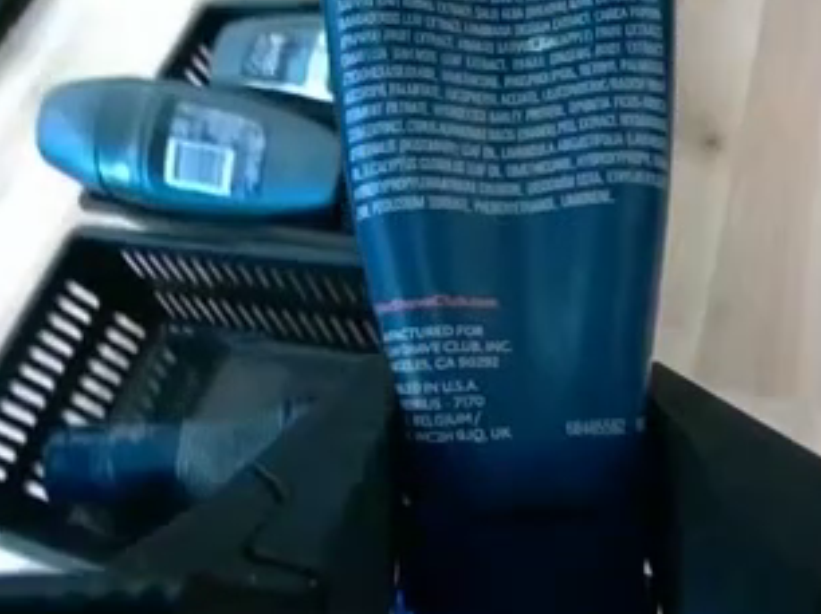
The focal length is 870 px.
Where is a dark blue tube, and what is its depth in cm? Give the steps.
Position in the image: (503, 213)
Edge pixels: (360, 256), (660, 234)
Size in the image = sqrt((660 - 360)^2 + (256 - 234)^2) = 301 px
Real size: about 3.1 cm
Depth = focal length * real size / size in the image = 870 * 3.1 / 301 = 9.0 cm
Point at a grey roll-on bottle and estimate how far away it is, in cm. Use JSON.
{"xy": [186, 151], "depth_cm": 28.6}
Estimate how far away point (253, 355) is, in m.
0.332
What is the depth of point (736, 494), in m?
0.072
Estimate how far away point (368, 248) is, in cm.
9.2
